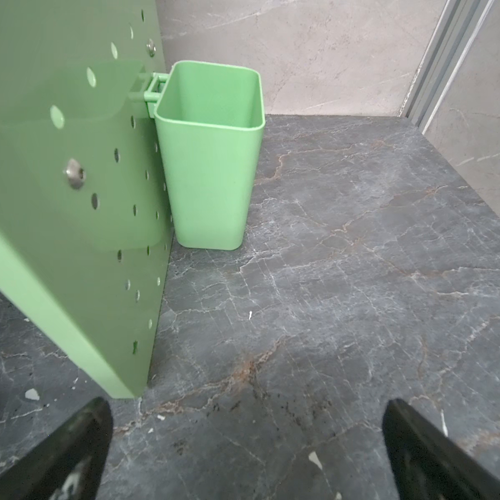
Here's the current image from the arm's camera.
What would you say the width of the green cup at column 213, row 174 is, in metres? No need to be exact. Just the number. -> 0.06
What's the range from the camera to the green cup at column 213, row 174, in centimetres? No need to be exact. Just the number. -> 18
